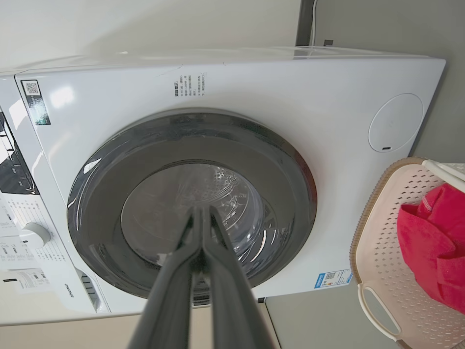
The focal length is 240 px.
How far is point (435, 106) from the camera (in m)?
0.423
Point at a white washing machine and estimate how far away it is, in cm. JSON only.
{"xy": [261, 131], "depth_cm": 36.9}
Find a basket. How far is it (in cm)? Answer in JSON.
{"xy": [434, 327], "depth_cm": 37.2}
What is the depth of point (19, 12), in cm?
71.9
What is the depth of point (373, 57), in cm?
37.0
